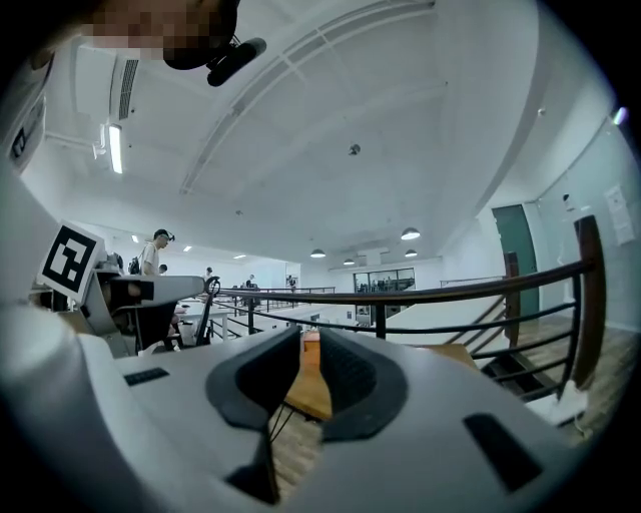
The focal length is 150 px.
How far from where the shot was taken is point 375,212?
15.022 feet

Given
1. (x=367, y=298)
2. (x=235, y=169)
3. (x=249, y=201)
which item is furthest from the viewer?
(x=249, y=201)

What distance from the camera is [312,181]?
3.37 meters

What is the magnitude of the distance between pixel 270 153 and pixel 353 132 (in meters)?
1.57

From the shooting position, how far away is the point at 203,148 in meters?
1.93

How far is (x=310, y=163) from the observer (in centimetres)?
284.3

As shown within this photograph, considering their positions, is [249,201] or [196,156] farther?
[249,201]

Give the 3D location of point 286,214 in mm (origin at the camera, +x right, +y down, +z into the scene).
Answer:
(-991, -1293, 4687)

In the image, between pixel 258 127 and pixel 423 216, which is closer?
pixel 258 127

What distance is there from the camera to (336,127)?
206.4cm

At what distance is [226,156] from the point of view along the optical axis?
243.8cm

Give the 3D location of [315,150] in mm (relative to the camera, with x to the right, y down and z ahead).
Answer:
(-38, -1982, 2537)

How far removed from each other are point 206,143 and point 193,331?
134.17 inches

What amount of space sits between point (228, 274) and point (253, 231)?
2.88 m

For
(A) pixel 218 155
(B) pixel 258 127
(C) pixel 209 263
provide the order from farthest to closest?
(C) pixel 209 263 → (A) pixel 218 155 → (B) pixel 258 127

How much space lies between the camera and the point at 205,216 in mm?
3955

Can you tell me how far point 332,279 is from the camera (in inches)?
287.48

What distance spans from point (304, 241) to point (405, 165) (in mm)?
4493

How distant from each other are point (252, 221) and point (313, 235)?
238.0 cm

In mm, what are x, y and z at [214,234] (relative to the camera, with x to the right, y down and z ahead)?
(-3597, -715, 4673)

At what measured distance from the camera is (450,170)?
101.31 inches

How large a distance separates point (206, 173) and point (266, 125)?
1.88 metres

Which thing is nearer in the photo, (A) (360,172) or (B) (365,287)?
(A) (360,172)
